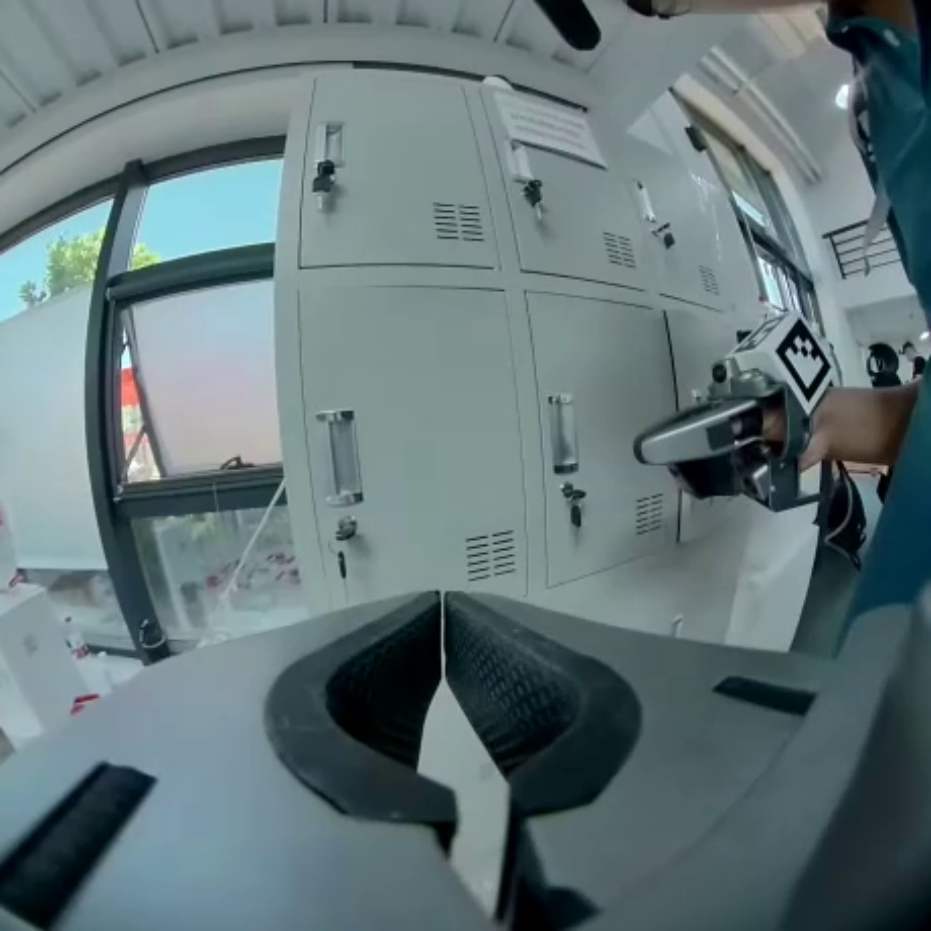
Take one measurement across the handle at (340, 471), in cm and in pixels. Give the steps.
Actual size ≈ 10.8 cm
Edges: (335, 412), (344, 505)
Size in the image = sqrt((344 - 335)^2 + (505 - 412)^2) = 93 px
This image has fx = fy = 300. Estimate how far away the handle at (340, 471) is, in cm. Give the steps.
Depth = focal length * actual size / size in the image = 300 * 10.8 / 93 = 34.8 cm
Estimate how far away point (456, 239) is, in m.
0.372
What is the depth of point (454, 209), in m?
0.371
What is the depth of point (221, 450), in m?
1.048
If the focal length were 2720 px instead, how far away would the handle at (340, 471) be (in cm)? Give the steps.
Depth = focal length * actual size / size in the image = 2720 * 10.8 / 93 = 315.9 cm
